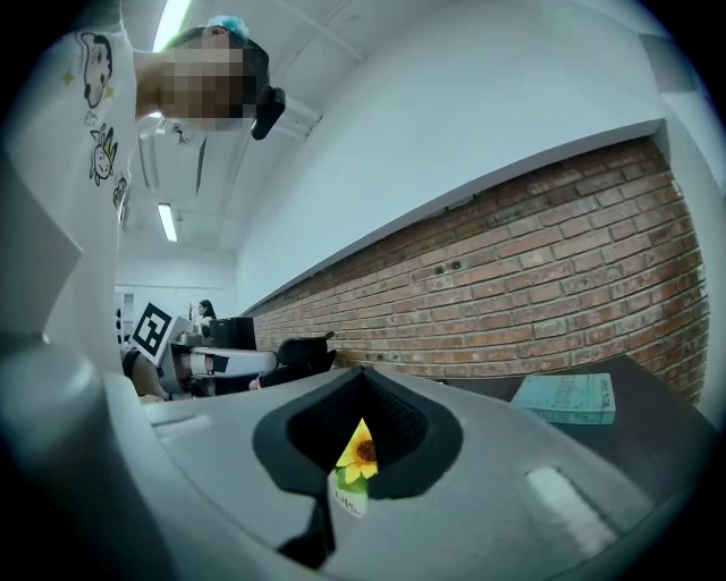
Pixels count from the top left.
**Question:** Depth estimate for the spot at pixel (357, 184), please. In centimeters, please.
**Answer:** I'd say 79.2 centimeters.

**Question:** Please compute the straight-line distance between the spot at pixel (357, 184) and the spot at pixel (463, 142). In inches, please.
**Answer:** My estimate is 20.1 inches.

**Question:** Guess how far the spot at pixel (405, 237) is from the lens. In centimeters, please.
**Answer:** The camera is 76.1 centimeters from the spot at pixel (405, 237).

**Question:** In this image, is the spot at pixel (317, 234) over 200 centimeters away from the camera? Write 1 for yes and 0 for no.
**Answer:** 0

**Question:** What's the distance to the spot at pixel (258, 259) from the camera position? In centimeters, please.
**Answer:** The depth is 203.8 centimeters.

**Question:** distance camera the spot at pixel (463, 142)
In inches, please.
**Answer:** About 17.5 inches from the camera.

